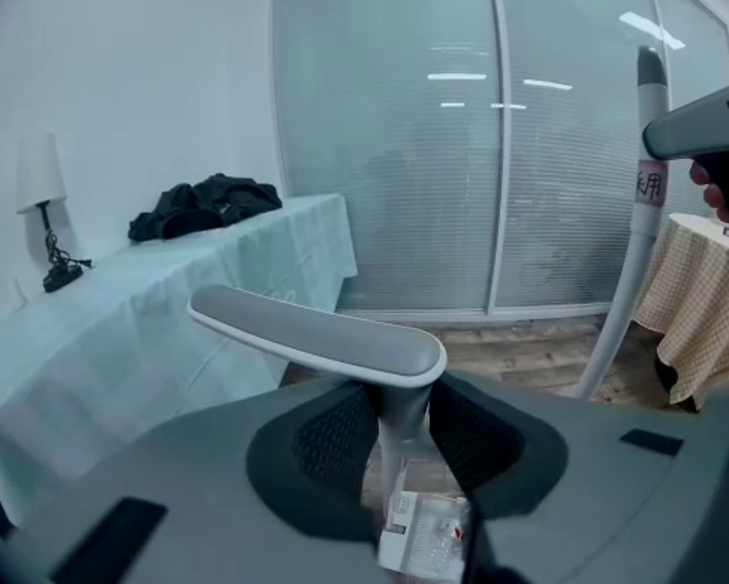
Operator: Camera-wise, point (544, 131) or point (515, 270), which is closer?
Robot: point (544, 131)
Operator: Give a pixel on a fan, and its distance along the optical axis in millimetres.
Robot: fan not found
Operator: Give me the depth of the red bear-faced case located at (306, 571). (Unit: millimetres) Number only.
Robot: not found
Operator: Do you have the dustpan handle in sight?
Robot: yes
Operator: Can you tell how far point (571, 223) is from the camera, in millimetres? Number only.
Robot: 824
